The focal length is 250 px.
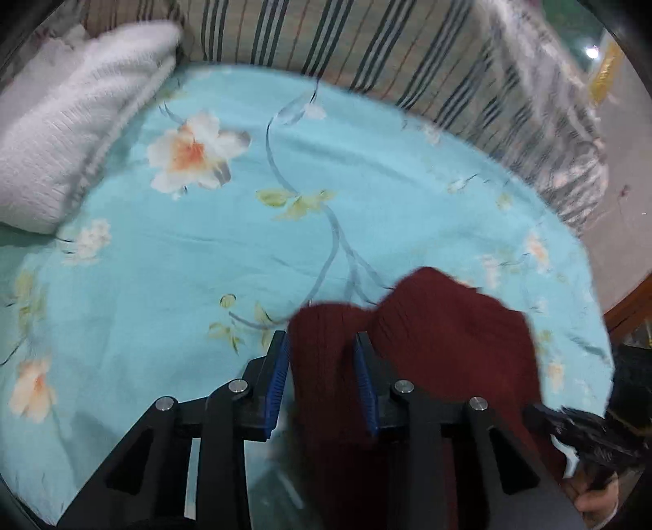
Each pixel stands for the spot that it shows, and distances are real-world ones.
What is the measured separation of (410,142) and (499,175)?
0.235 m

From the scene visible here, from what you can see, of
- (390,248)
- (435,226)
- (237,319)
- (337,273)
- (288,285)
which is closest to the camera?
(237,319)

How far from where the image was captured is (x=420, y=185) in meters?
0.289

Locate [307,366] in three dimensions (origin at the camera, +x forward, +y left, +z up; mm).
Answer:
(134, 7, -52)

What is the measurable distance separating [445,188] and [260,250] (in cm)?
27.2

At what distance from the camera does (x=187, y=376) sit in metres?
0.121

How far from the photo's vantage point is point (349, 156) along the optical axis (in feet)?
0.858

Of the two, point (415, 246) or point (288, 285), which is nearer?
point (288, 285)

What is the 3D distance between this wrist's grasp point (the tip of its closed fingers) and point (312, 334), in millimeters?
14

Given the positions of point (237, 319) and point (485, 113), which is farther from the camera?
point (485, 113)

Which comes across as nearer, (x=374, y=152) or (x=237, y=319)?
(x=237, y=319)

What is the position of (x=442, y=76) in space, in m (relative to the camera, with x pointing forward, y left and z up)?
(0.264, -0.188, 0.306)

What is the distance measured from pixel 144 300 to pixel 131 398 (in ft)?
0.204

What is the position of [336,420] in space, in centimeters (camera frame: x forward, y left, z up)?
(11.7, -0.8, -7.8)

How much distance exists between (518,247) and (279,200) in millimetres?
410

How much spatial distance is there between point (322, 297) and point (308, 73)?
0.327 m

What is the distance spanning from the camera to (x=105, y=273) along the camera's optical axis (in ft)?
0.398

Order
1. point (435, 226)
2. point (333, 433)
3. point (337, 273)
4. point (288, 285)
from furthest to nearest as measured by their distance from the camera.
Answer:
point (435, 226) → point (337, 273) → point (288, 285) → point (333, 433)

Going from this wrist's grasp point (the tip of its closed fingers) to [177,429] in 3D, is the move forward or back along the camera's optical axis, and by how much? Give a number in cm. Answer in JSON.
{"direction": "back", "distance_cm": 7.2}

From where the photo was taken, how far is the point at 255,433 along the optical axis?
0.065 m

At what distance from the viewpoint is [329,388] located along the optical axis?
12.6 cm

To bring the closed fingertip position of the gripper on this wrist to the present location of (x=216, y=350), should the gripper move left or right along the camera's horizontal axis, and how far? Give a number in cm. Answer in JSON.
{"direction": "left", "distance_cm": 6.2}

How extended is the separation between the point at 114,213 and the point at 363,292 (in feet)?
0.694

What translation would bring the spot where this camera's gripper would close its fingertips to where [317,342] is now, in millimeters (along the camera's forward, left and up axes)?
(10, 2, -5)

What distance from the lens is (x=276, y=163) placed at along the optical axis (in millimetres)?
224

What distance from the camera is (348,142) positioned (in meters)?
0.270

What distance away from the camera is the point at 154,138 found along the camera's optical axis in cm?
18.5
